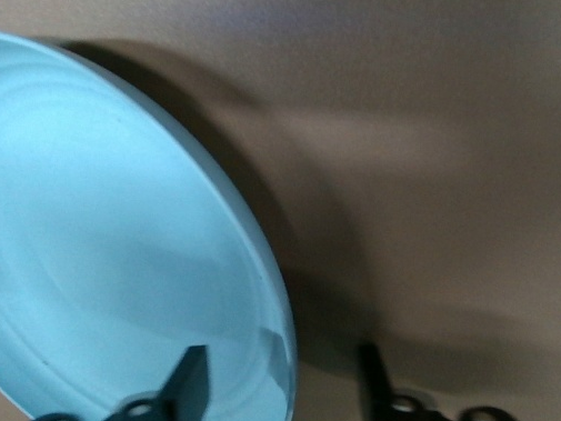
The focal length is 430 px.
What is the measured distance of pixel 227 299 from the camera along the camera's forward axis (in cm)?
17.5

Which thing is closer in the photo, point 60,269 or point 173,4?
point 173,4

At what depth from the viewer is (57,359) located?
243 millimetres

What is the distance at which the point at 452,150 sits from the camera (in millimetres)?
120

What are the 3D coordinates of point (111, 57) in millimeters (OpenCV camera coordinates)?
(-60, -55, 158)

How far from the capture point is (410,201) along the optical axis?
0.431ft

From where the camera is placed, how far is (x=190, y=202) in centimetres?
16.3

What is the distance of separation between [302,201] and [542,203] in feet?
0.241

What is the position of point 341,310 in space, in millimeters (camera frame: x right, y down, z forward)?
(23, 37, 159)

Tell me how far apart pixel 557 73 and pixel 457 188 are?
1.54 inches

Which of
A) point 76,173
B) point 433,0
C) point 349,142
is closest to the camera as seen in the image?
point 433,0

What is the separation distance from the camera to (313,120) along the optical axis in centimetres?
13.4

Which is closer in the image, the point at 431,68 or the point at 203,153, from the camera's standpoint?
the point at 431,68

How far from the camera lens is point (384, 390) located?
0.121 meters

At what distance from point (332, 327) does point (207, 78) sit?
0.331 ft

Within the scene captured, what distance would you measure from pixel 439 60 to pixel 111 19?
0.363ft

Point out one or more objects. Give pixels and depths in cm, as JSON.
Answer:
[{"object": "blue plate", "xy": [98, 271], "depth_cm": 20.3}]

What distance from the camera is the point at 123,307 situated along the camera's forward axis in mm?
206
